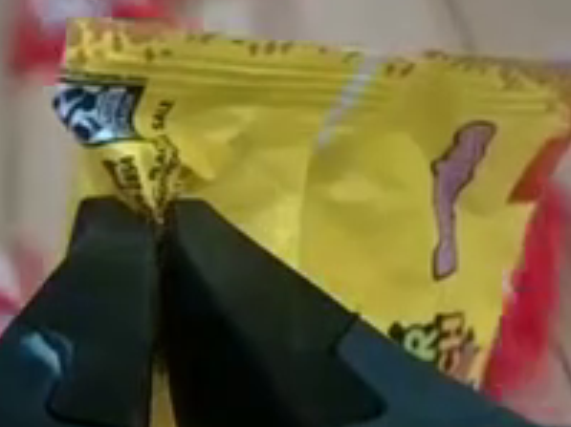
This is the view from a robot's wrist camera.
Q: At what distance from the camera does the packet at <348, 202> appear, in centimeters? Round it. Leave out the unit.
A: 13
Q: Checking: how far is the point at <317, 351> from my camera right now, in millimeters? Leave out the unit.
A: 73
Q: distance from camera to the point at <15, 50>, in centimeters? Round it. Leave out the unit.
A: 44
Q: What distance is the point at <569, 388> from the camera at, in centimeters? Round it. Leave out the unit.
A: 28
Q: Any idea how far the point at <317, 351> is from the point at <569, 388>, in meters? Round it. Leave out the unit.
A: 0.22
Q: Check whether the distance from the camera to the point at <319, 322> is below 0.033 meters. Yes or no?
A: no
